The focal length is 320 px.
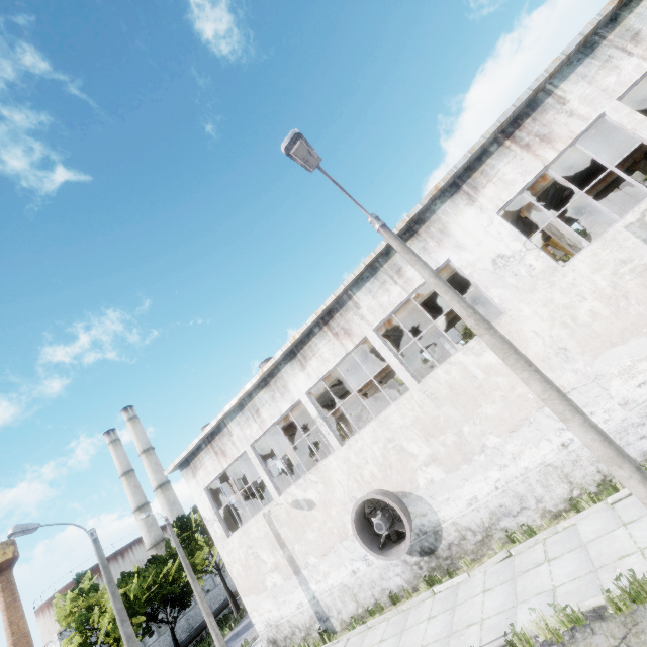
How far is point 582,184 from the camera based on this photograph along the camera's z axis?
24188 millimetres

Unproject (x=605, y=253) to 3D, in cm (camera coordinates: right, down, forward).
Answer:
(804, -201, 924)

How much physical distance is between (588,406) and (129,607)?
3234cm

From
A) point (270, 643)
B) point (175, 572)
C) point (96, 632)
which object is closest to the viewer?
point (270, 643)

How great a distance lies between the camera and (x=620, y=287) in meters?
9.05

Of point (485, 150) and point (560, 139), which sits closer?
point (560, 139)

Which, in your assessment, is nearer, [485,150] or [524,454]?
[524,454]

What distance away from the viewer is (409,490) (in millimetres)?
11664

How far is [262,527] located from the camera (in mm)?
14789

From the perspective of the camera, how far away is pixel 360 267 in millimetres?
12391

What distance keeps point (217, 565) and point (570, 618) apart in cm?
3405

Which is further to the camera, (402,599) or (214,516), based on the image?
(214,516)

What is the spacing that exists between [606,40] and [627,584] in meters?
13.7

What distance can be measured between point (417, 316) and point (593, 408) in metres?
17.2

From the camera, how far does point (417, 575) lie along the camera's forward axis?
1126 cm

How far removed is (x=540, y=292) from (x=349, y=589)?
1299cm

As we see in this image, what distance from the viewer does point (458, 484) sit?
10.9 m

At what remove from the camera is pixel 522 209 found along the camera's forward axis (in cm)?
1281

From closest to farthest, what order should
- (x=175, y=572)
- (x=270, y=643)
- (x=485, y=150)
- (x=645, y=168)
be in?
(x=485, y=150) < (x=270, y=643) < (x=645, y=168) < (x=175, y=572)

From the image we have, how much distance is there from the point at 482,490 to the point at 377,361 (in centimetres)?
1935

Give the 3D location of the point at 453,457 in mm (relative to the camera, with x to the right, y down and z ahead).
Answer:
(4417, 4555, 11000)

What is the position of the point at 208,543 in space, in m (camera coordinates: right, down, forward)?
(-10.77, 20.65, 30.38)

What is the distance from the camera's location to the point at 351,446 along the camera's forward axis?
12.8 metres
